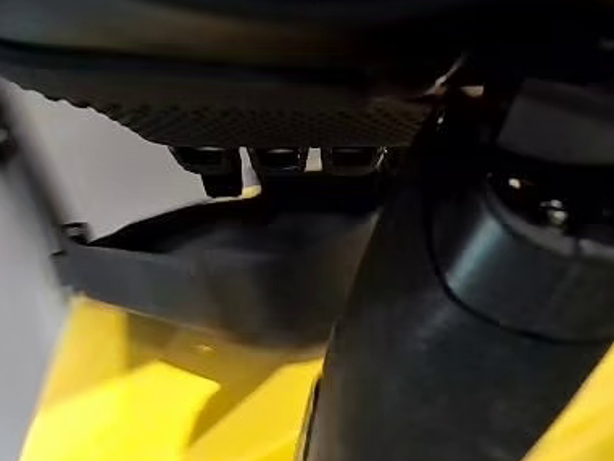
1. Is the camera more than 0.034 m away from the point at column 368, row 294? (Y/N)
Y
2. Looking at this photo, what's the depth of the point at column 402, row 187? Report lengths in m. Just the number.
0.065
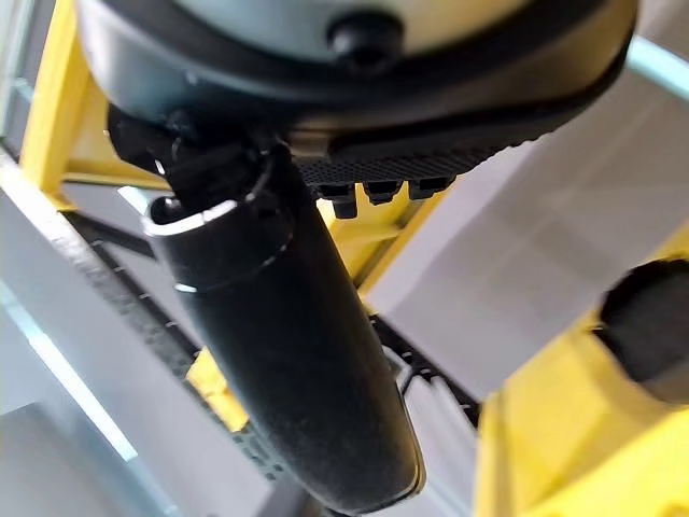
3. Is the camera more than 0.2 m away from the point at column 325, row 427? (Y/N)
N
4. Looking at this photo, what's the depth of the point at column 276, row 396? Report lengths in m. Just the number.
0.069
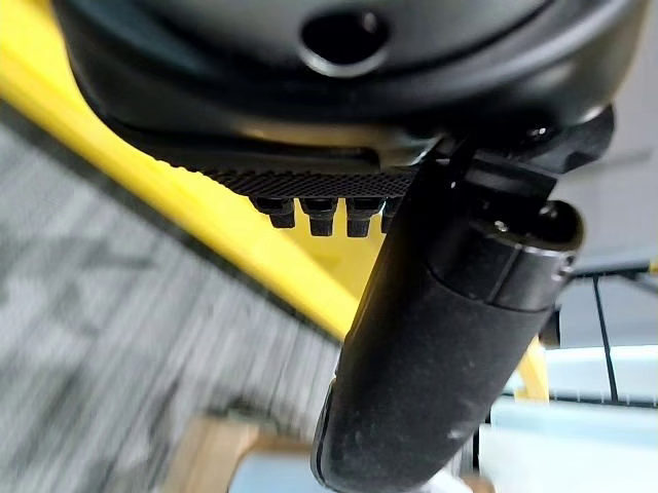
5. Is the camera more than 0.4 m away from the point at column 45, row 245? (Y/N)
Y
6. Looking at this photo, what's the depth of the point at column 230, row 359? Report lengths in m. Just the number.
0.745
